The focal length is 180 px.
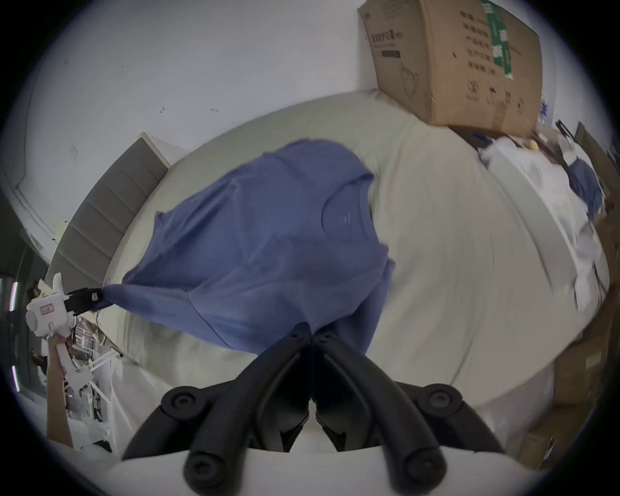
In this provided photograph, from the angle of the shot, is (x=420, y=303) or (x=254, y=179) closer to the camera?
(x=420, y=303)

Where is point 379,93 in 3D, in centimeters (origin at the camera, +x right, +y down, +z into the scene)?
(33.0, -72.7, 62.3)

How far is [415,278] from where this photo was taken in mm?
193

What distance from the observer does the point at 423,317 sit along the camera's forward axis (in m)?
0.167

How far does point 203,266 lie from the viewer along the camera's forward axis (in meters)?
0.282

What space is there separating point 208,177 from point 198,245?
355mm

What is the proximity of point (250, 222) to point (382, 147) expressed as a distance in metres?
0.319

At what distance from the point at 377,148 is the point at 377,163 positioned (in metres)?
0.065

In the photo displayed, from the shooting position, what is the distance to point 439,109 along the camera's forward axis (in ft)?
1.079

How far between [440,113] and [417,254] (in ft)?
1.559

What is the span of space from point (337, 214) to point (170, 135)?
4.609 ft

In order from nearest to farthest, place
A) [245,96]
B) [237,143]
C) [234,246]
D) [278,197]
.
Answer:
[234,246]
[278,197]
[237,143]
[245,96]

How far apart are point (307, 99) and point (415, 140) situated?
0.774 meters

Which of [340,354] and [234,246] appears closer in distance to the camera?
[340,354]

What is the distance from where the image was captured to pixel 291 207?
288 millimetres

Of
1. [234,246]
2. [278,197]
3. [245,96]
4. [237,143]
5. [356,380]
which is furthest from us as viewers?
[245,96]

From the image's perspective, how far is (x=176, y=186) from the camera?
0.655 meters

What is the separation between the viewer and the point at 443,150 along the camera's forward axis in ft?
0.982

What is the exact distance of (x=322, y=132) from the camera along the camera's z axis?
0.465 m

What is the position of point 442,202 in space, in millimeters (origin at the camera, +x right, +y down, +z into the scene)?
(207, -72, 235)

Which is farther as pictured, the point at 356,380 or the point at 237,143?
the point at 237,143

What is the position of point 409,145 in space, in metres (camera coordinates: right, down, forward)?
(0.223, -0.229, 0.330)

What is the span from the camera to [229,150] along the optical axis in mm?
632
